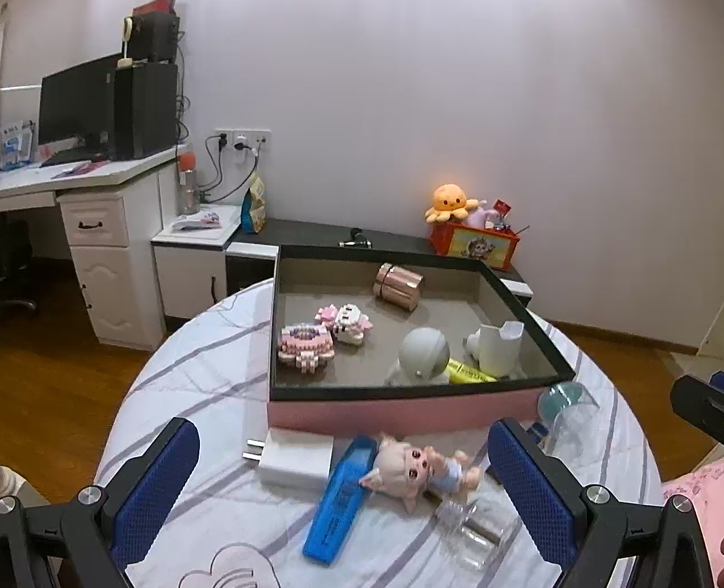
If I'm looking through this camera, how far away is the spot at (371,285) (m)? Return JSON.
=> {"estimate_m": 0.463}
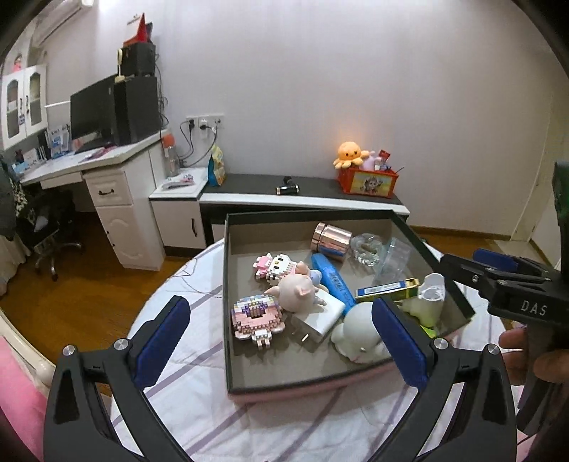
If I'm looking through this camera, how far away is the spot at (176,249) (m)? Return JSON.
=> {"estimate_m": 1.265}
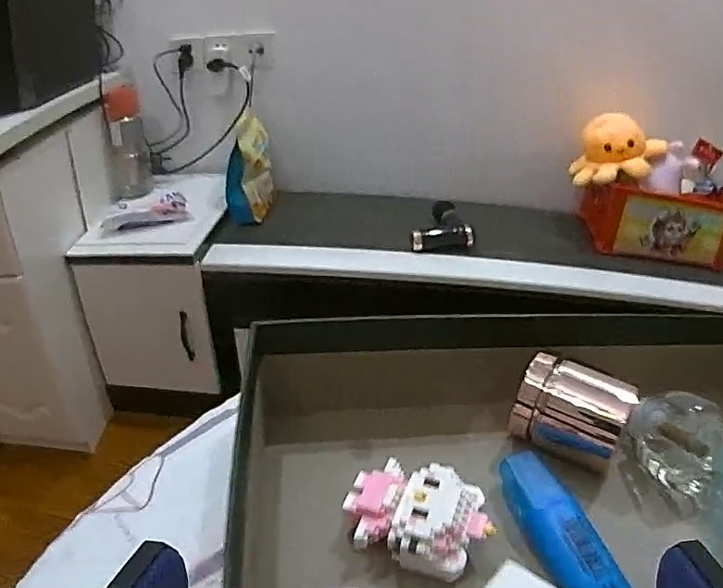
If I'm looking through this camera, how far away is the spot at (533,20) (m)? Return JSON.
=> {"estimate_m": 1.108}
